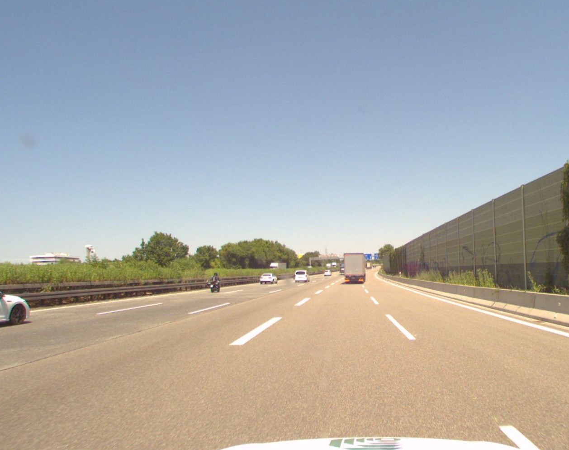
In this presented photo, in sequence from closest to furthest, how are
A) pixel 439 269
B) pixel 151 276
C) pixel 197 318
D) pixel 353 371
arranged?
pixel 353 371, pixel 197 318, pixel 151 276, pixel 439 269

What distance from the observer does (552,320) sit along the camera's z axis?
11.8 metres

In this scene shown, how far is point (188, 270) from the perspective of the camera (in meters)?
44.5

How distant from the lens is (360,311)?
17.0 metres

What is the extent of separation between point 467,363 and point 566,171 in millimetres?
11669

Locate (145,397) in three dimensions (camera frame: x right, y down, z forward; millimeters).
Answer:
(-1671, 2124, 5621)

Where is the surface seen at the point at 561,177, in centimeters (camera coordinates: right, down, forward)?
(1036, -180, 1511)

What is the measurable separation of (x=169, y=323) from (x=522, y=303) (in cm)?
1206

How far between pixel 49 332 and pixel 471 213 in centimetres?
2366

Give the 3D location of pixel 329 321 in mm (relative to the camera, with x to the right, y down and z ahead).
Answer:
(1535, 3076, 13844)

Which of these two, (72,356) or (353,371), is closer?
(353,371)

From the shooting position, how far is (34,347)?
1041 cm

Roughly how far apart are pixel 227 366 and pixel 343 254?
159 ft

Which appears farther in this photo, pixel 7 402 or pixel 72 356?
pixel 72 356

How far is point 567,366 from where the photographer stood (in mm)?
6114

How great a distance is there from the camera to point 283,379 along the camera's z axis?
20.4 feet

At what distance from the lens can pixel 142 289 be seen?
1275 inches

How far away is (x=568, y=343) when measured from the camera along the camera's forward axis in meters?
8.07

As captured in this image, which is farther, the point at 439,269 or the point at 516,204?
the point at 439,269

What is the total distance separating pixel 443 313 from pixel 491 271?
10.2 meters

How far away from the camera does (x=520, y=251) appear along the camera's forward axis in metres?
19.1

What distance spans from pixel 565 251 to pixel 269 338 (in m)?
11.5

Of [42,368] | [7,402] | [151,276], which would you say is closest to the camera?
[7,402]
